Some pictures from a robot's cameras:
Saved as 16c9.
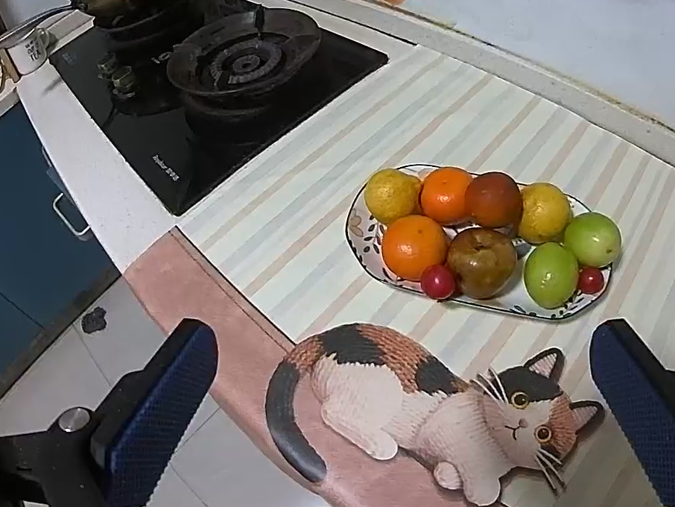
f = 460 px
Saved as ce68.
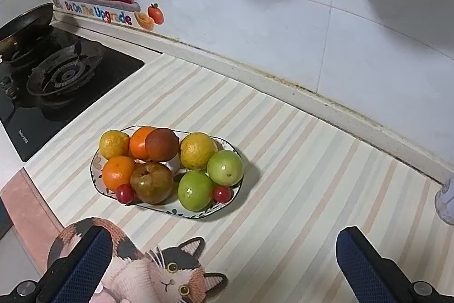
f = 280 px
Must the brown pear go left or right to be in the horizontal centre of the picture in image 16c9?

Left.

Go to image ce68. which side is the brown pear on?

Left.

